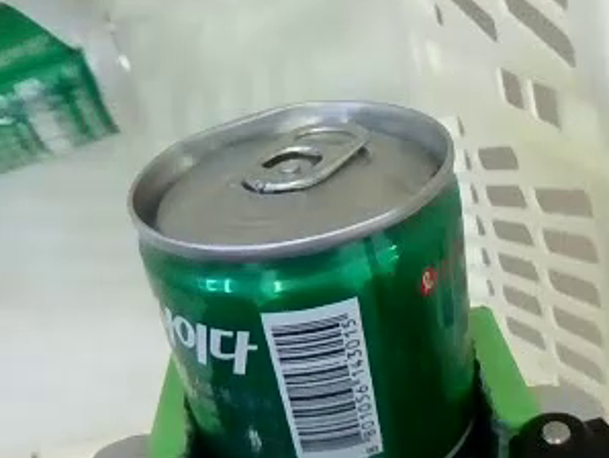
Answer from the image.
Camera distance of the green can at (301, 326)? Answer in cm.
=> 9.7 cm
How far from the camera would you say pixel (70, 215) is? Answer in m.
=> 0.251 m
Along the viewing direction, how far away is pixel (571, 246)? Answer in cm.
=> 17.0 cm
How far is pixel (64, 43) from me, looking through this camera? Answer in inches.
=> 7.9 in
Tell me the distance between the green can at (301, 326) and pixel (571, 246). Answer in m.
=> 0.097 m
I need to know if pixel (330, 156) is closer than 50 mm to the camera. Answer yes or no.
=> no
